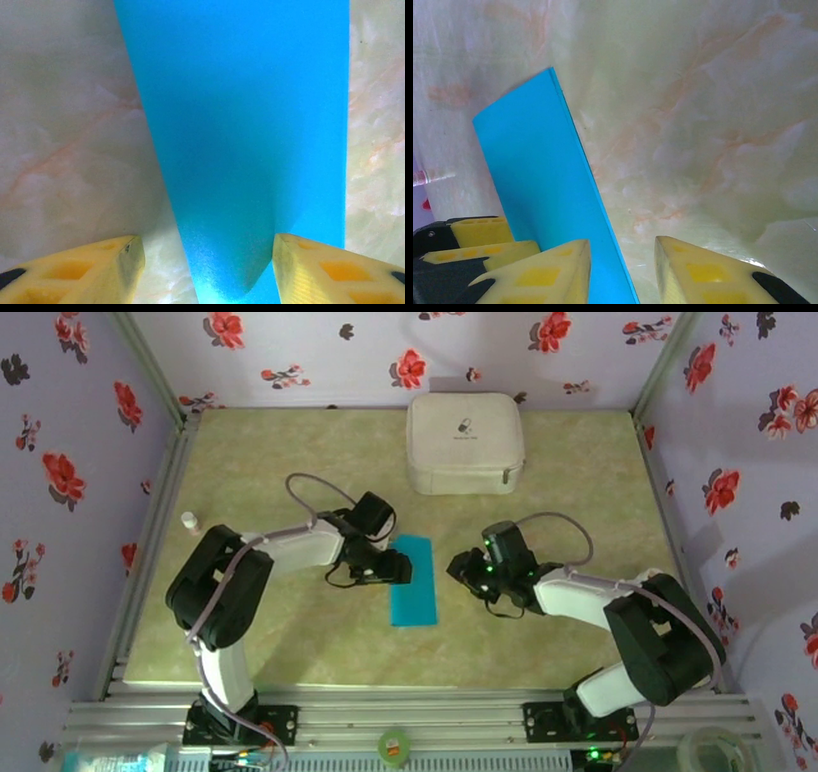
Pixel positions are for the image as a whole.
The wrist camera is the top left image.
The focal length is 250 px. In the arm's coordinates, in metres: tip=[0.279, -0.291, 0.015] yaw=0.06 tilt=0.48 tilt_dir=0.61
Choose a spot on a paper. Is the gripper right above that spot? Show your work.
Paper: at (252, 127)
Going straight down, the gripper lands at: (203, 226)
Error right in the picture: about 0.018 m
Error up in the picture: about 0.039 m
Picture right, in the arm's axes = (cos(yaw), sin(yaw)) = (cos(0.06), sin(0.06)) = (0.998, 0.060)
Picture up, in the arm's axes = (-sin(yaw), cos(yaw)) = (-0.060, 0.998)
Move = error right * picture right + error up * picture up = 0.018 * (0.998, 0.060) + 0.039 * (-0.060, 0.998) = (0.016, 0.040) m
New position = tip + move = (0.279, -0.291) + (0.016, 0.040) = (0.295, -0.251) m
Distance to move = sqrt(0.016^2 + 0.040^2) = 0.043 m
Lined up (within 0.02 m)? 0.043 >= 0.02, so no
